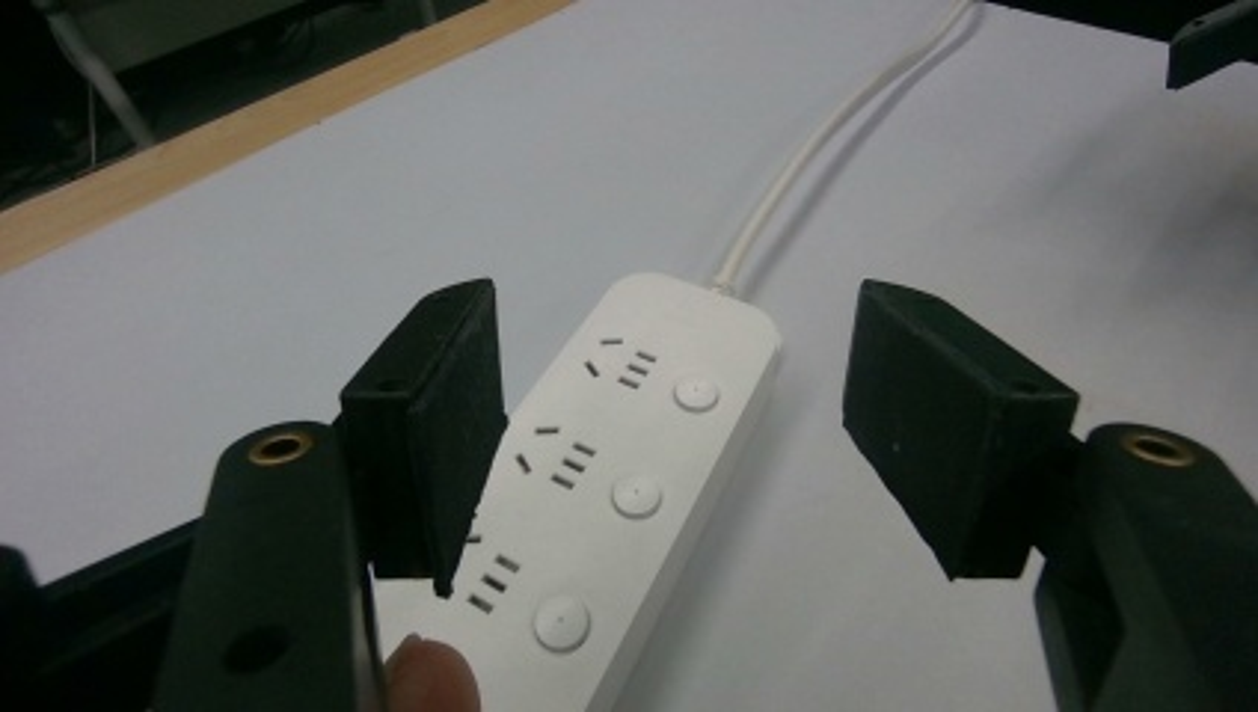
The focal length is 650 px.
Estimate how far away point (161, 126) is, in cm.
148.7
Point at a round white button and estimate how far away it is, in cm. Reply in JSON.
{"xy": [562, 618], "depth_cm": 17.3}
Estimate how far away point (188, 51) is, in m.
1.480
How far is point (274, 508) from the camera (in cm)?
6.5
